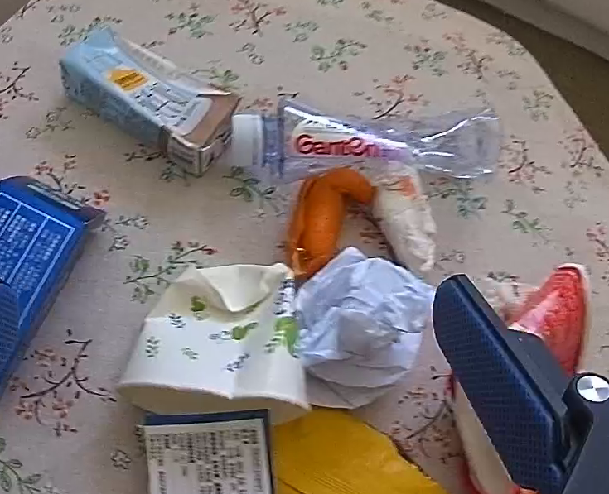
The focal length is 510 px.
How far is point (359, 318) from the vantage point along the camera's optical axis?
209 mm

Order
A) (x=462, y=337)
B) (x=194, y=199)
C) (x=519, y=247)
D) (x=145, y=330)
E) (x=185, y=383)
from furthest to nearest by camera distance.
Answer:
(x=519, y=247), (x=194, y=199), (x=145, y=330), (x=185, y=383), (x=462, y=337)

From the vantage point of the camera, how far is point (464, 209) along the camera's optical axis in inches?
13.61

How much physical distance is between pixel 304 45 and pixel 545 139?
0.227m

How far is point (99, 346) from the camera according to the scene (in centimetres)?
24.4

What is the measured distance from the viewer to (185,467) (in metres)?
0.208

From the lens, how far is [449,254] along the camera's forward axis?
0.325 m

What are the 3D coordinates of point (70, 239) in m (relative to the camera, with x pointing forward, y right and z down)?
(0.205, -0.100, -0.001)

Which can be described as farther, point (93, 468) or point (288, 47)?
point (288, 47)

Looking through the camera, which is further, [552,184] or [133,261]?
[552,184]

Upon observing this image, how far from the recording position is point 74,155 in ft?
0.950

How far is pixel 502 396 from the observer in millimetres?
86

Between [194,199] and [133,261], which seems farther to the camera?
[194,199]

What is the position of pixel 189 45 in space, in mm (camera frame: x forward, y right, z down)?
(349, -84, -148)

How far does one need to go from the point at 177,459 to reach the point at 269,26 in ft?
1.030

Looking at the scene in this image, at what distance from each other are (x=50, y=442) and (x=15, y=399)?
28 mm

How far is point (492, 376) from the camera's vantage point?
0.294 ft

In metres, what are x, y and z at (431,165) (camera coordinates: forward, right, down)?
(0.341, 0.088, -0.053)

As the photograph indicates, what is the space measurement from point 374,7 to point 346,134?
20.6 centimetres

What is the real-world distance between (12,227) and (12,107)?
0.475ft

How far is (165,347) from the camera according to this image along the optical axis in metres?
0.227

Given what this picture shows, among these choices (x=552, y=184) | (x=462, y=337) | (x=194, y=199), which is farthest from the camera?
(x=552, y=184)

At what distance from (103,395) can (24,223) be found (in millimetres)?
94
